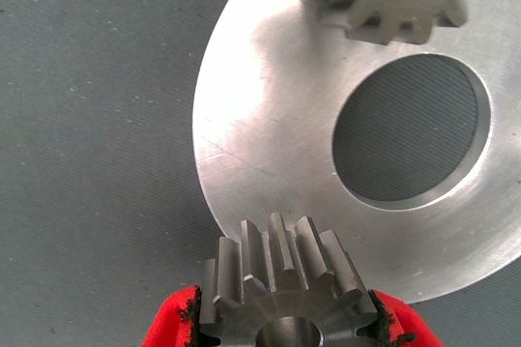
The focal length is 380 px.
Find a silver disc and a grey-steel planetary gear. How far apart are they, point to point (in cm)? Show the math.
Silver disc: at (278, 76), depth ≈ 10.8 cm
Grey-steel planetary gear: at (287, 306), depth ≈ 8.1 cm
Gap in the image plane ≈ 5.9 cm
Depth gap = 10.8 - 8.1 = 2.7 cm
Straight-line distance = sqrt(gap in the image plane^2 + depth gap^2) = sqrt(5.9^2 + 2.7^2) = 6.5 cm
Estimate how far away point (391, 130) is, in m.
0.12
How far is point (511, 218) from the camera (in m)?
0.13
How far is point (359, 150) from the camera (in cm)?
12.3
